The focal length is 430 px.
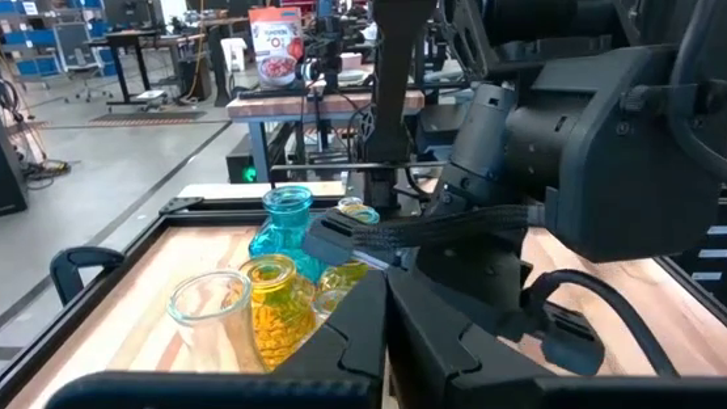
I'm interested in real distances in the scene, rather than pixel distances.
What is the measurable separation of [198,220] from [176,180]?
2879 mm

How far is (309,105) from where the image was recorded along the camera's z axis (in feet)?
5.51

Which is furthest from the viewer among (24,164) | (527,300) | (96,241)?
(24,164)

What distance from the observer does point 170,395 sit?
34 millimetres

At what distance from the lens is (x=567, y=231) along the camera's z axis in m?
0.16

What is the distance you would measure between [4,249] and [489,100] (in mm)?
3141

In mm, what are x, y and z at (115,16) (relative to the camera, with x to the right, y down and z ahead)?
(-2973, -2254, 5014)

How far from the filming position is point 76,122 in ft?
16.68

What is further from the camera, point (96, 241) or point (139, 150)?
point (139, 150)

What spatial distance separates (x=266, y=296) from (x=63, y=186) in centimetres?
380.2

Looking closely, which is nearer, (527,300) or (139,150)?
(527,300)

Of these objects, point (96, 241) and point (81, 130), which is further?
point (81, 130)

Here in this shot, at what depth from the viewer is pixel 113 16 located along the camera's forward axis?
5008mm

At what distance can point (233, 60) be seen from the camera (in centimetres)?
566.1

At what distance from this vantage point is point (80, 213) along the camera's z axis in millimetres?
2867

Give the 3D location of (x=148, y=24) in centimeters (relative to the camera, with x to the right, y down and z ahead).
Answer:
(-262.3, -219.6, 511.6)

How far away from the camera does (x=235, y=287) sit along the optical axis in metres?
0.24

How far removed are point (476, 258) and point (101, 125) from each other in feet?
19.15

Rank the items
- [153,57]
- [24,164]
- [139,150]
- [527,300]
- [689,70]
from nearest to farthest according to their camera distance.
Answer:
[689,70], [527,300], [24,164], [139,150], [153,57]

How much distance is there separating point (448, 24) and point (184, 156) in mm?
4000

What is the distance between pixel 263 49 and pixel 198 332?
1.72 meters

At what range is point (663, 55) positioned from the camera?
0.15 meters

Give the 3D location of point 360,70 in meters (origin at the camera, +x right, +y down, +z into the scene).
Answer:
(-0.015, -0.645, 2.061)
